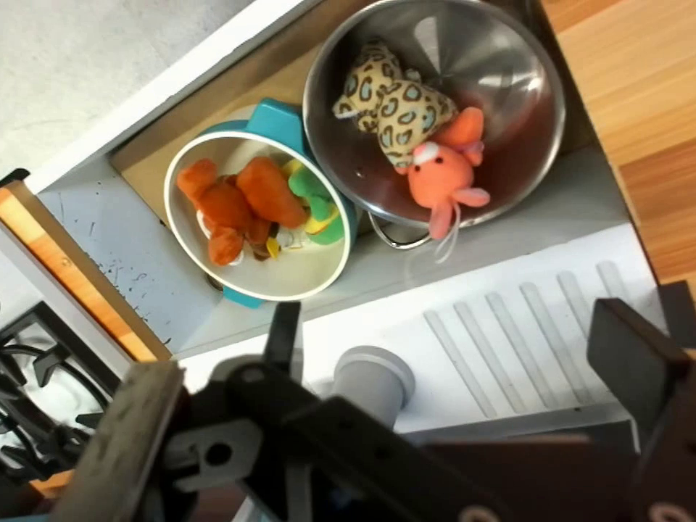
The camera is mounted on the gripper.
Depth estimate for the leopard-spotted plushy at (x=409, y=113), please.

28.2 cm

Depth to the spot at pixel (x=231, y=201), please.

32.4 cm

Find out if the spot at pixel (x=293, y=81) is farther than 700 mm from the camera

no

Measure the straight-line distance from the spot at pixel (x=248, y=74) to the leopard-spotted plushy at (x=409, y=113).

12.6 cm

